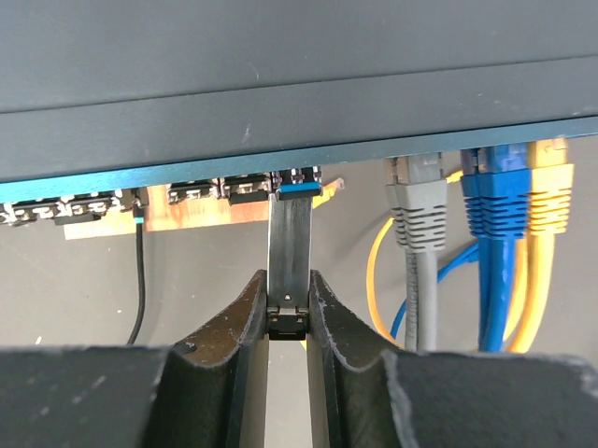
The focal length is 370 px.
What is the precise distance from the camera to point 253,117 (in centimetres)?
9.0

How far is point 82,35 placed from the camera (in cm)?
8.4

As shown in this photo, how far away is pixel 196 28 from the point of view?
86 mm

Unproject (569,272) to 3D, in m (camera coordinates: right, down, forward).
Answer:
(0.308, 0.051, 0.412)

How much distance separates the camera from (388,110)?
0.307 feet

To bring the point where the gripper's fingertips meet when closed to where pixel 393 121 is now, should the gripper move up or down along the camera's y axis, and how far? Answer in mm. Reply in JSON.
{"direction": "up", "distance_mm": 47}

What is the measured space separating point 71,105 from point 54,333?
0.388 metres

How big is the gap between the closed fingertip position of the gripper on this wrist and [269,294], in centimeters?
3.0

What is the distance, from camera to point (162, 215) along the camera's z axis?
0.372m

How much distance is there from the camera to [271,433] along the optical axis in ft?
1.329

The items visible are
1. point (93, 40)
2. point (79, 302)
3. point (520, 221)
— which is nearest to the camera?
point (93, 40)

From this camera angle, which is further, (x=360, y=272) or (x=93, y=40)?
(x=360, y=272)

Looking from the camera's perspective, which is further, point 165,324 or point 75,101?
point 165,324

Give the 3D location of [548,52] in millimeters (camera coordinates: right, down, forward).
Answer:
(66, -46, 96)

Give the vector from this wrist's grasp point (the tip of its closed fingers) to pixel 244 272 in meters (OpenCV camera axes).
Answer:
(-0.054, 0.028, 0.241)

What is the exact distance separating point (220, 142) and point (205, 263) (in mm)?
313

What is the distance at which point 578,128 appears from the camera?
101 mm

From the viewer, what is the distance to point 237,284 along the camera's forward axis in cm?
39.0

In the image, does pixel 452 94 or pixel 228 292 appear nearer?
pixel 452 94

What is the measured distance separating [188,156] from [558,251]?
455 mm

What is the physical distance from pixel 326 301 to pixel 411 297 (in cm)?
4.0

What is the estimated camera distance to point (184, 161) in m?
0.091

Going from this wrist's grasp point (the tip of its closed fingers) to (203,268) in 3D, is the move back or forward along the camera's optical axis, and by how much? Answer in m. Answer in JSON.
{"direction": "forward", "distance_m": 0.238}

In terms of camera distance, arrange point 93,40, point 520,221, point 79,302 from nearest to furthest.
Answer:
point 93,40 → point 520,221 → point 79,302

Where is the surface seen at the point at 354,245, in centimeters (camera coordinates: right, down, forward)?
(6.0, 1.9, 39.5)

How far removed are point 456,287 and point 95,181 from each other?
39.2cm
